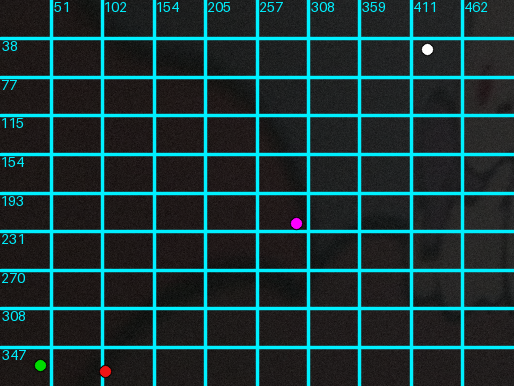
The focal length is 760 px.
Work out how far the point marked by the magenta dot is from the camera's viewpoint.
2.2 in
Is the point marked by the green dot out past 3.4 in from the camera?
no
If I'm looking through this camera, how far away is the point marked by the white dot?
2.4 in
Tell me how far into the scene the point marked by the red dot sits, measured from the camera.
1.9 in
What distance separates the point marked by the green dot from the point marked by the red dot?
0.2 in
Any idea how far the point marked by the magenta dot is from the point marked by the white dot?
0.7 in
